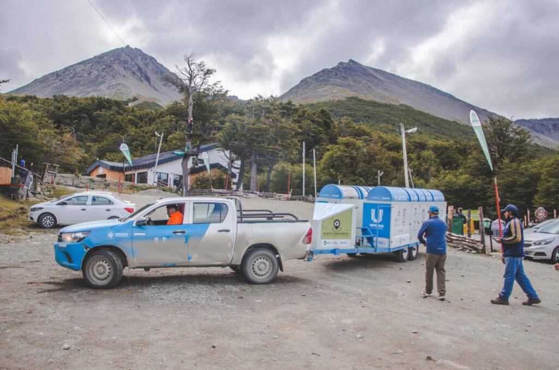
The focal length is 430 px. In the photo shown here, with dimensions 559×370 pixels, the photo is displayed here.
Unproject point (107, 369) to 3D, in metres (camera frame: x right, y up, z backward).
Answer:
(-1.81, -1.94, -4.52)

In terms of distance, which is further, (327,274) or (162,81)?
(162,81)

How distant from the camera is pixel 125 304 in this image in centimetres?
708

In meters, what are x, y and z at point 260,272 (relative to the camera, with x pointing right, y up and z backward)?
(-0.39, -1.83, -9.02)

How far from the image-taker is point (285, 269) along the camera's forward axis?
1130 cm

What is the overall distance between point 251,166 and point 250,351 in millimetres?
45957

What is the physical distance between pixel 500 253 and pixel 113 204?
1602cm

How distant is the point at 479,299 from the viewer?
8664mm

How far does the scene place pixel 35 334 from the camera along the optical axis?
5.44 metres

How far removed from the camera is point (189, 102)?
39.1 meters

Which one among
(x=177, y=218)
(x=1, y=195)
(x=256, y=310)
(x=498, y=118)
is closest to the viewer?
(x=256, y=310)

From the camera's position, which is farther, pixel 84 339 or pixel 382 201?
pixel 382 201

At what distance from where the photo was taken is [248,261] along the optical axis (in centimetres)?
888

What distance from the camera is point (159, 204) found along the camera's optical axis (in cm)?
845

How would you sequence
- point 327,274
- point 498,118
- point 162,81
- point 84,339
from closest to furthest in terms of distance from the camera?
point 84,339 → point 327,274 → point 162,81 → point 498,118

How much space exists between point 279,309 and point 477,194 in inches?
1721

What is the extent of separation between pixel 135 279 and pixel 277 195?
36811 millimetres

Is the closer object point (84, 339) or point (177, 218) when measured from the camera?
point (84, 339)

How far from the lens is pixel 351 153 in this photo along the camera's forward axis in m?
55.8

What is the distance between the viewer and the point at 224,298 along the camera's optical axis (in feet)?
25.5

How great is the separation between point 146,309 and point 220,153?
55.0m

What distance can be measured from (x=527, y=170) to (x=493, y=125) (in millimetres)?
10479

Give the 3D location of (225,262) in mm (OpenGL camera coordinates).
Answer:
(-1099, -1575, -8727)
